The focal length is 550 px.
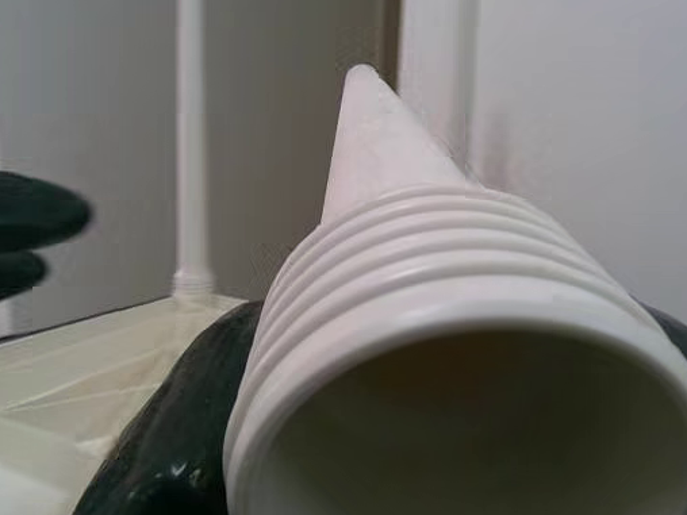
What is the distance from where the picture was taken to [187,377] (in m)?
0.067

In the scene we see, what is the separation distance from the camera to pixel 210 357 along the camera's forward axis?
6.9cm

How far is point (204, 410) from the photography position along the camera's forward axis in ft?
0.206

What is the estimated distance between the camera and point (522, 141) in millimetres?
645

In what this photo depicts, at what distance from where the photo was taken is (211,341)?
72mm

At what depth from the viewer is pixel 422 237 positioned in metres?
0.058

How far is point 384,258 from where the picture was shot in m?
0.057

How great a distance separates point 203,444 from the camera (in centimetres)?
6.0

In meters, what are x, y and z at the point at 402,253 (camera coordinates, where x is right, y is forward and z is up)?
(0.006, 0.057, 0.000)

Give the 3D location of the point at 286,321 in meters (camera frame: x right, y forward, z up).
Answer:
(-0.006, 0.059, -0.007)

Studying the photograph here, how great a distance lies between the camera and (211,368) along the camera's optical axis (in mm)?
67
